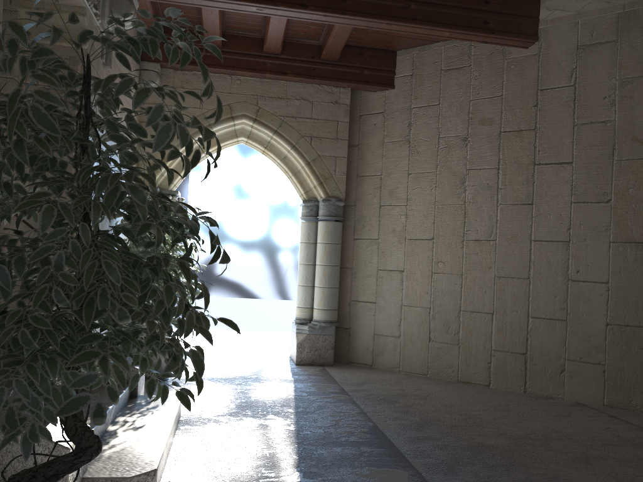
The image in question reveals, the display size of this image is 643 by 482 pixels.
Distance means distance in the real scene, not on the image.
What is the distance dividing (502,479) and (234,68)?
14.7ft

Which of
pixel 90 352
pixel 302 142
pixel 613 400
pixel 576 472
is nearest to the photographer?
pixel 90 352

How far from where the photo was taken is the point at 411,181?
18.6 ft

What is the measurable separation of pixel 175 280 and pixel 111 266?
0.34 meters

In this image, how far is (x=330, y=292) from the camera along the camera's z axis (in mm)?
5821

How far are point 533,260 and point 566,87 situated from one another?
1528 millimetres

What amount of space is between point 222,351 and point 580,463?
13.8ft

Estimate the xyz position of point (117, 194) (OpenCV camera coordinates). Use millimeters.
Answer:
(-426, -150, 1159)

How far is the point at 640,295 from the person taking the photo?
4467mm

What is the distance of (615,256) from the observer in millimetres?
4584

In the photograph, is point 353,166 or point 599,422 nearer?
point 599,422

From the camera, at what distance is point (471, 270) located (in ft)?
17.3

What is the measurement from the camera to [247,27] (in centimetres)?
545

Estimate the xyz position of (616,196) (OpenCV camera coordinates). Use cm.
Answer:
(244, -58, 459)

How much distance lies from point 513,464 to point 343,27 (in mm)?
3810

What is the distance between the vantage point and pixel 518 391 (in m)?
4.99

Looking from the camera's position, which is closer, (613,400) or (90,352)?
(90,352)

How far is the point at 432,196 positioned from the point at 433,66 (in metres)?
1.31

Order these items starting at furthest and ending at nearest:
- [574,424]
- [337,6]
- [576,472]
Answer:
[337,6] → [574,424] → [576,472]

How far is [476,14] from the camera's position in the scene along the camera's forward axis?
440cm

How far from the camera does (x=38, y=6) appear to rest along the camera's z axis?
11.1 ft

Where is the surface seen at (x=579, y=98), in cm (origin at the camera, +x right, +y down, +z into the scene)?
(222, -145, 478)
